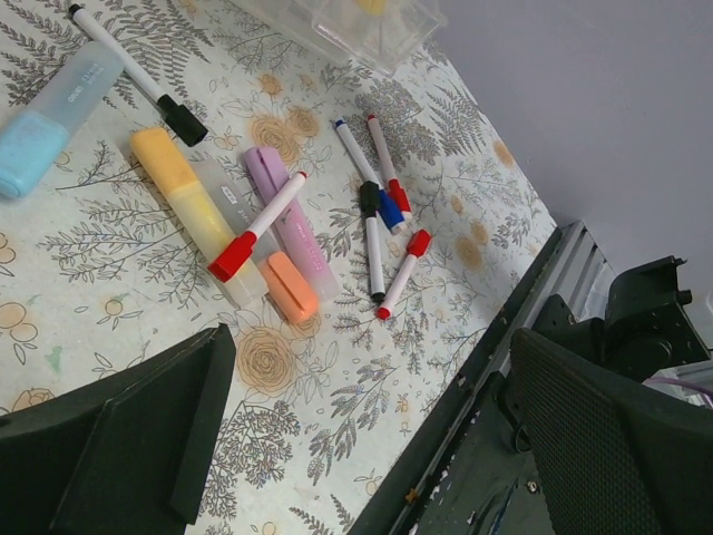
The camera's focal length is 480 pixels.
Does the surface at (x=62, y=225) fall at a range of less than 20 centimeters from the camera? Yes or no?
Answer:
no
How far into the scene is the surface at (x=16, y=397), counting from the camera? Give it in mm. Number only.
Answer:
207
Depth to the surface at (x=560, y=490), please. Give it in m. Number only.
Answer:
0.105
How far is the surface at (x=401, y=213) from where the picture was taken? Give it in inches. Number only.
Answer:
16.4
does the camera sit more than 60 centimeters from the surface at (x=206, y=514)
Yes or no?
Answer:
no
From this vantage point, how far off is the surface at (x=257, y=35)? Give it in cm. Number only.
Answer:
40.6
